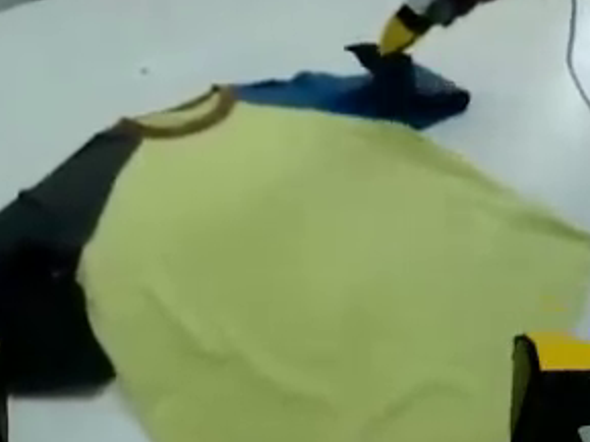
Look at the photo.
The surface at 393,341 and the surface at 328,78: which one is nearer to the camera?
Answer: the surface at 393,341
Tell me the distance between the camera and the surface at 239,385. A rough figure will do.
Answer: 24 cm
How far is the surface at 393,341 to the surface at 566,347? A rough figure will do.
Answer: 18 cm
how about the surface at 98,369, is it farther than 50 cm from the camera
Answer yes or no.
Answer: no
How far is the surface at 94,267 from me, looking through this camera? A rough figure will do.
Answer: 28 cm
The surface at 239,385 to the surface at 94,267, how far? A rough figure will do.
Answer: 13 cm
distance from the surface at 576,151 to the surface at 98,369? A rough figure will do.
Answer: 53 cm
